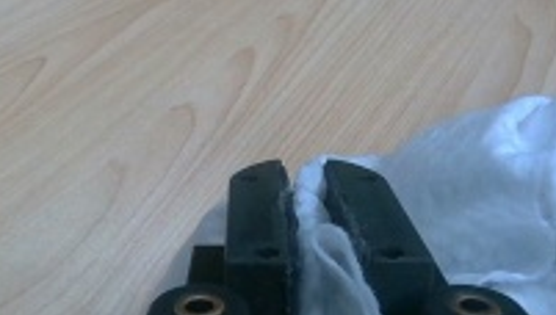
1. The white wipe seen at (490, 194) is how far from the camera? Roughly is fine.
11 centimeters
2. Is it point (258, 297) or point (76, 15) that's closer to the camera?
point (258, 297)
3. quick check: point (291, 272) or point (142, 308) closer to cam?
point (291, 272)
4. Is point (507, 56) further away from the camera than point (410, 277)?
yes
